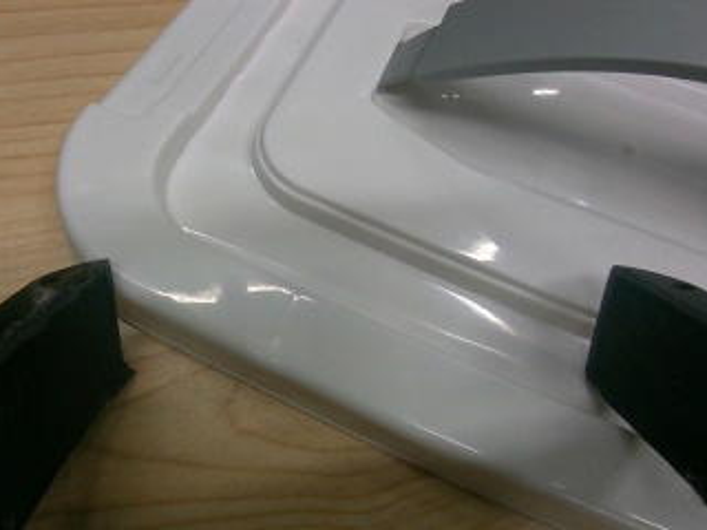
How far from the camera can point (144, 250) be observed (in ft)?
0.313

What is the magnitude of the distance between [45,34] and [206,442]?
0.129 metres

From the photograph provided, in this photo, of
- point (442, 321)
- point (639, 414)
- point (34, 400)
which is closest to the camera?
point (34, 400)

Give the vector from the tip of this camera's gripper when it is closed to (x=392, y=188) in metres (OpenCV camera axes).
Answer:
(0.010, -0.026, 0.002)

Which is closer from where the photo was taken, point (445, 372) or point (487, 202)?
point (445, 372)

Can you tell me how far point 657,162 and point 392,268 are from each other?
0.079 metres

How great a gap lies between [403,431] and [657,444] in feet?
0.129

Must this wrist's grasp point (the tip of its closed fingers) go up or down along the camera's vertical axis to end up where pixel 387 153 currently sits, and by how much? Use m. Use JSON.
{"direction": "up", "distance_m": 0.035}

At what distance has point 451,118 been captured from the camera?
12.9 cm

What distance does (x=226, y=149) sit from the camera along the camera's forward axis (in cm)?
11.6

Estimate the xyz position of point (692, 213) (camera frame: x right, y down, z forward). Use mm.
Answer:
(85, -13, 128)

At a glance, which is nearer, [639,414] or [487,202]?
[639,414]

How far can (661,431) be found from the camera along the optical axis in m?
0.076

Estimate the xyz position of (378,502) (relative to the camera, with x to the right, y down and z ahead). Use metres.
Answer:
(0.005, 0.046, 0.094)

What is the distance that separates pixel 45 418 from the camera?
60mm

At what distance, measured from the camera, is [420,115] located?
0.128 meters

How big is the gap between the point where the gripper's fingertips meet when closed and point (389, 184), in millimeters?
29

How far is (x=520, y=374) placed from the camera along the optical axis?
0.339 ft

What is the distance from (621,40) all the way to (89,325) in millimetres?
108

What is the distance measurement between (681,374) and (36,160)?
5.60 inches

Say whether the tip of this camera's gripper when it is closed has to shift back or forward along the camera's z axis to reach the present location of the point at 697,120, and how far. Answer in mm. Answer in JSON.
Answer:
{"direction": "forward", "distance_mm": 26}

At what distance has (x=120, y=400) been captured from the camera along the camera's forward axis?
9.5cm

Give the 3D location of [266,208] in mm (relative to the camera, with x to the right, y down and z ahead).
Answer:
(-21, -13, 111)

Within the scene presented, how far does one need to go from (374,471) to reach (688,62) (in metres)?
0.095

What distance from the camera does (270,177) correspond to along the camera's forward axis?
0.113m

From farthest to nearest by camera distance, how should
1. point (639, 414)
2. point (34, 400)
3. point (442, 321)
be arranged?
1. point (442, 321)
2. point (639, 414)
3. point (34, 400)

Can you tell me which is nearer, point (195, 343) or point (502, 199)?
point (195, 343)
